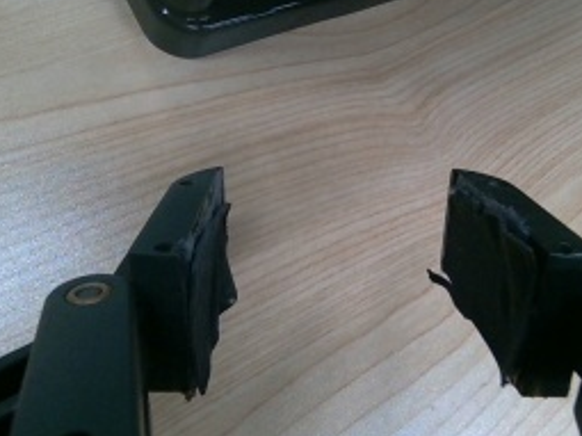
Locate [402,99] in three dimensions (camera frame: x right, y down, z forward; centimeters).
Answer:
(3.8, -4.0, 16.6)

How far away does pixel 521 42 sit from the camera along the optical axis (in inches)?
7.73

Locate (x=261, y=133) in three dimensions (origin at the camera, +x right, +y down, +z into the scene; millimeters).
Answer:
(-9, -25, 143)

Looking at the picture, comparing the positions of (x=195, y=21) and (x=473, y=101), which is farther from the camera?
(x=473, y=101)

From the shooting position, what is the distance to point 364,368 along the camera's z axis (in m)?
0.135

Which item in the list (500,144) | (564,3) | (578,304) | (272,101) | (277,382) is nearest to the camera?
(578,304)

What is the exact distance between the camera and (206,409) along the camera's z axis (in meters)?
0.118

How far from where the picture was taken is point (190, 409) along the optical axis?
0.385 ft

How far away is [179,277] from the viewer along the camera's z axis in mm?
73

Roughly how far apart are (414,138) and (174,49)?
8.1 cm

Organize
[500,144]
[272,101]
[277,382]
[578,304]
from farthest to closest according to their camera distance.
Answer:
1. [500,144]
2. [272,101]
3. [277,382]
4. [578,304]

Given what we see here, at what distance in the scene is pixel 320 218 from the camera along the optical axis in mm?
143

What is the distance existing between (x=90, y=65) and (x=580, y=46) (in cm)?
19.7

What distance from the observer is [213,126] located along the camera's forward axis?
0.138 metres

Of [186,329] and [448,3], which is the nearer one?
[186,329]

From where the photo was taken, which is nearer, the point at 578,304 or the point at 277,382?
the point at 578,304

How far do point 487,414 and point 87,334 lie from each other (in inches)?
4.91

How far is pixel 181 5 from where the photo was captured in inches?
5.01

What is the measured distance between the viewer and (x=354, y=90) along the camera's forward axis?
0.160 metres

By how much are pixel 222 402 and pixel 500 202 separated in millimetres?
79

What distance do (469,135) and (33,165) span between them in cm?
13.6

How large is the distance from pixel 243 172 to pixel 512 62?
0.401 ft

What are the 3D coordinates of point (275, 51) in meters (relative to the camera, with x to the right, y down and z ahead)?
(-0.005, -0.052, 0.152)
